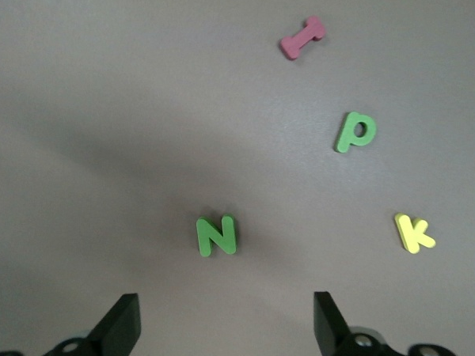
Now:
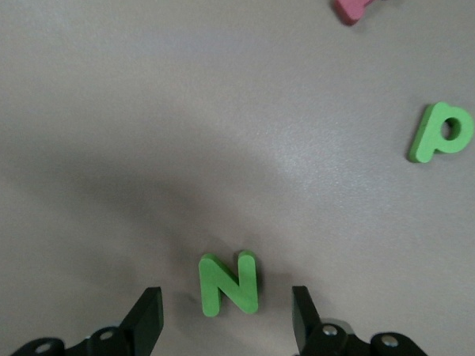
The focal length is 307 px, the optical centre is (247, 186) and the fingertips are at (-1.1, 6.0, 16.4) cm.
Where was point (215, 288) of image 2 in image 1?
[207, 238]
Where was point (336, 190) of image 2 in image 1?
[286, 171]
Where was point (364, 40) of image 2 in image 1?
[302, 70]
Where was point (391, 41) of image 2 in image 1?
[320, 70]
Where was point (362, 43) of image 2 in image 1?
[301, 72]
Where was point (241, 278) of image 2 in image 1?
[224, 231]
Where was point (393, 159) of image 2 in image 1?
[323, 150]
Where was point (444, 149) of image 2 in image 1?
[356, 143]
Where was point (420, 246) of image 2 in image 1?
[345, 208]
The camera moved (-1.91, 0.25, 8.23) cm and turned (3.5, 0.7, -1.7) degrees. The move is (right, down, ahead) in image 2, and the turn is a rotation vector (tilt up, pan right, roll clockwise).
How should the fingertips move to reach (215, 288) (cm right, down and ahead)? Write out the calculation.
Match in image 1: (207, 238)
Lens distortion: small
Without the rotation = (207, 238) rotated by (-3.5, -0.7, 1.7) degrees = (201, 256)
Parallax in y = 256 − 288 = -32 px
Pixels from centre = 256 − 186 = 70 px
Depth = (focal length × move down − pixels from centre × move ahead) / parallax = (307 × 0.25 − 70 × 8.23) / (-32) = (76.75 − 576.1) / (-32) = -499.35 / (-32) = 15.6 cm
Right of the camera = (x − centre x) × depth / focal length = (215 − 247) × 15.6 / 307 = -1.6 cm
Down from the camera = (y − centre y) × depth / focal length = (288 − 186) × 15.6 / 307 = 5.2 cm
Offset = (right, down, depth) − fingertips = (-1.6, 5.2, 15.6) − (-1.1, 6.0, 16.4) = (-0.5, -0.8, -0.8) cm
Between the fingers? yes
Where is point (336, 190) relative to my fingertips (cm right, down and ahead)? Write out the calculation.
Match in image 1: (286, 171)
Lens distortion: small
Without the rotation = (286, 171) rotated by (-3.5, -0.7, 1.7) degrees = (282, 191)
Parallax in x = 282 − 336 = -54 px
Pixels from centre = 282 − 247 = 35 px
Depth = (focal length × move right − pixels from centre × move ahead) / parallax = (307 × (-1.91) − 35 × 8.23) / (-54) = (-586.37 − 288.05) / (-54) = -874.42 / (-54) = 16.2 cm
Right of the camera = (x − centre x) × depth / focal length = (336 − 247) × 16.2 / 307 = 4.7 cm
Down from the camera = (y − centre y) × depth / focal length = (190 − 186) × 16.2 / 307 = 0.2 cm
Offset = (right, down, depth) − fingertips = (4.7, 0.2, 16.2) − (-1.1, 6.0, 16.4) = (5.8, -5.8, -0.2) cm
Between the fingers? no
